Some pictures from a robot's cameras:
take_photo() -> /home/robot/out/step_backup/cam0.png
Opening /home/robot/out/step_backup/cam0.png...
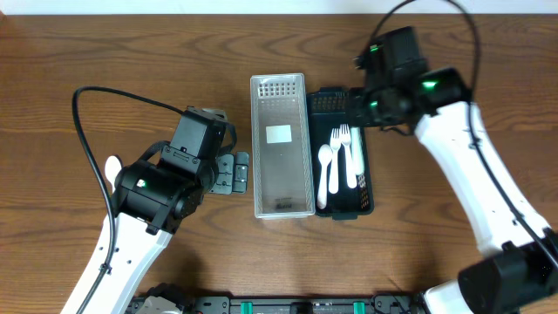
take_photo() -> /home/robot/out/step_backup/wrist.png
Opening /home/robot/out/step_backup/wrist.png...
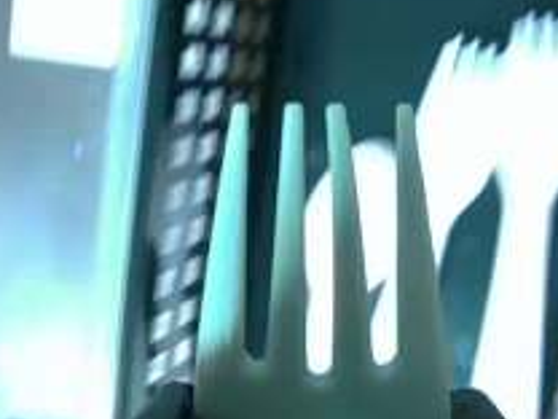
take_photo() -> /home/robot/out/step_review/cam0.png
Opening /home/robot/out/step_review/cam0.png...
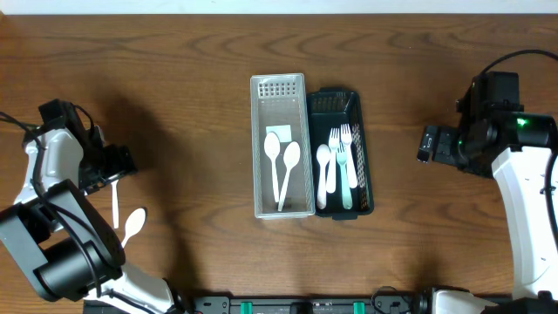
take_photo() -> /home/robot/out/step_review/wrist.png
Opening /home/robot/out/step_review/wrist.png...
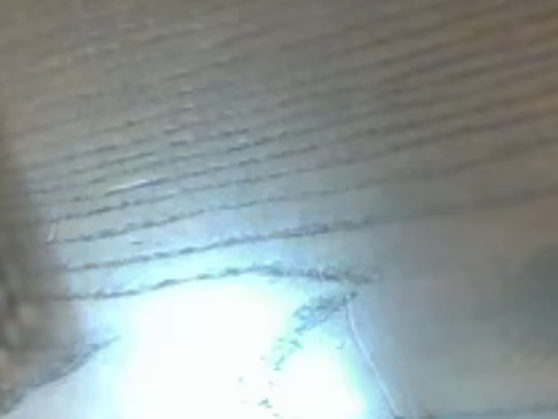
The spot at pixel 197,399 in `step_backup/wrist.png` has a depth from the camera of 9.2 cm.
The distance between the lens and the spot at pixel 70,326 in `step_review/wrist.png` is 28.6 cm.
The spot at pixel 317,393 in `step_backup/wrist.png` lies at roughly 9.1 cm from the camera.
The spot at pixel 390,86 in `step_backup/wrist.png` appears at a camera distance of 27.5 cm.
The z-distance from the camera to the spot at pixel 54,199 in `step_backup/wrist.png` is 32.4 cm.
